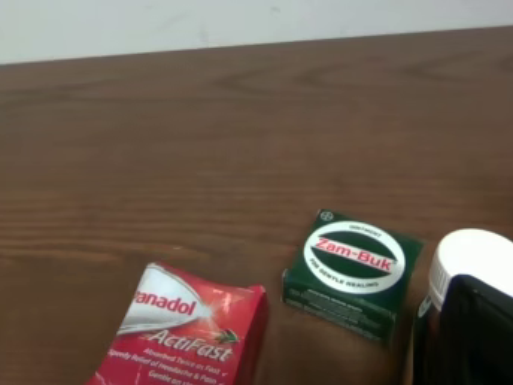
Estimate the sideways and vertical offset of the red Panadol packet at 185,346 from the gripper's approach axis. Move 0.5cm left and 12.0cm down.
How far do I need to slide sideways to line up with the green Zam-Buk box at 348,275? Around 8.3cm right.
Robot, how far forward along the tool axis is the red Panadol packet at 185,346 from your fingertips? Around 9.0cm to go.
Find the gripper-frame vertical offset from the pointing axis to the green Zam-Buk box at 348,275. Move 11.6cm down.
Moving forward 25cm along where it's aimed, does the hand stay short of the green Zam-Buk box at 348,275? no
